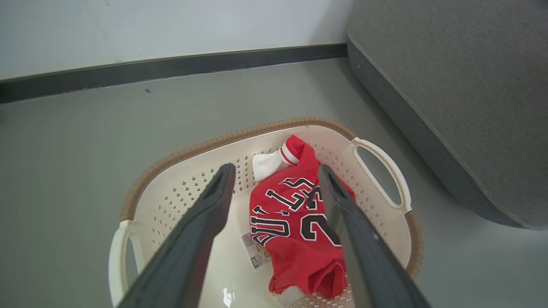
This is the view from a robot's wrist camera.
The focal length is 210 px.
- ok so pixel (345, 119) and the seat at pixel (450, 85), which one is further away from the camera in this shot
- Pixel (345, 119)
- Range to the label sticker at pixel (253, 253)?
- Approximately 34.4 cm
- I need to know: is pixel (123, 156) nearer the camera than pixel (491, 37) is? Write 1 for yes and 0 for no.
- 0
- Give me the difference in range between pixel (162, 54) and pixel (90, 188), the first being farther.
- Approximately 10.4 cm
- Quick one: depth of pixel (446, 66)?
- Approximately 34.3 cm
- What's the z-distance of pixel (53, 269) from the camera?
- Approximately 28.9 cm
